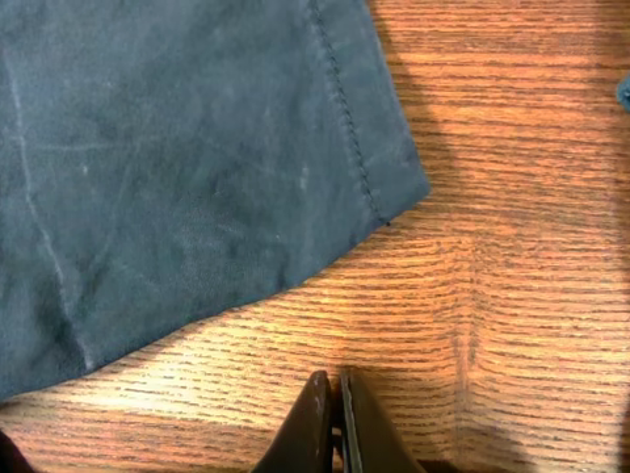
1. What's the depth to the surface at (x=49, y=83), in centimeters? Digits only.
11.8
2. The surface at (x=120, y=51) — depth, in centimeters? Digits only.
11.5
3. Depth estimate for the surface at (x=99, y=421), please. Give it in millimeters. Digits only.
111
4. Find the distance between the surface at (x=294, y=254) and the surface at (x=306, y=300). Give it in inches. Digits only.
0.5
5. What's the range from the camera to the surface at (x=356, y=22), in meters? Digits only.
0.104
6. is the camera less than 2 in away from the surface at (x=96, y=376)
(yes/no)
No.
